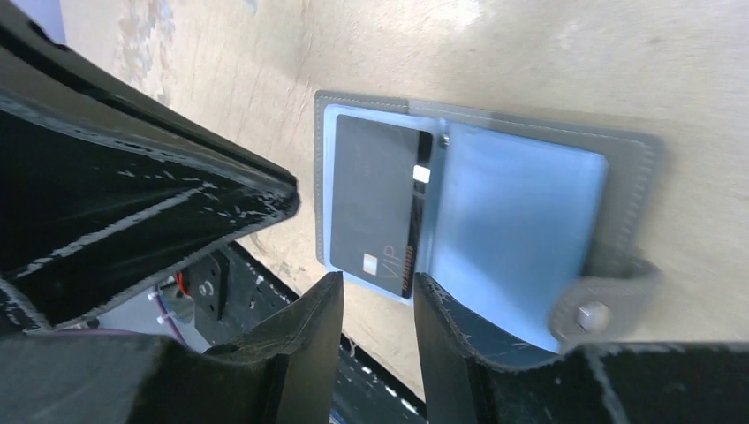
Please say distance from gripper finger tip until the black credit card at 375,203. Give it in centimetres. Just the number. 5.4
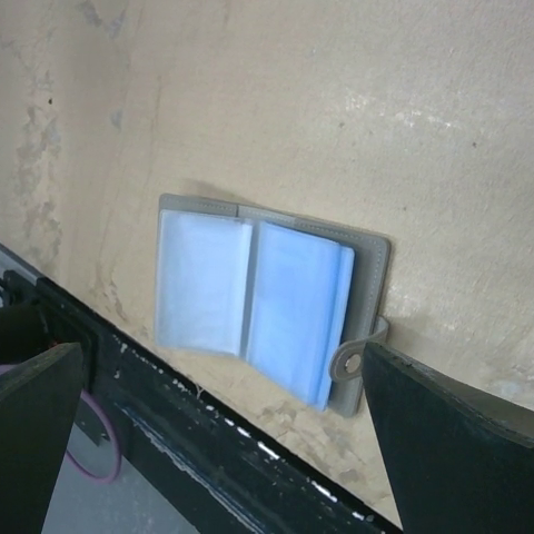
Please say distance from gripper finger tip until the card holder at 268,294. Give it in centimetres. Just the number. 15.0
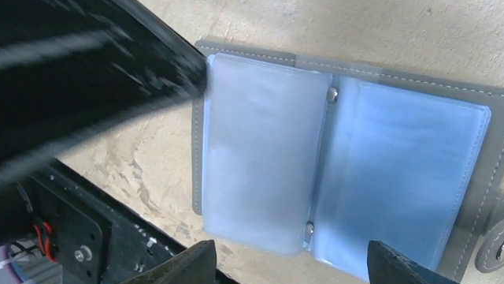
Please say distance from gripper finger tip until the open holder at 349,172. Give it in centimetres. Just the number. 4.8
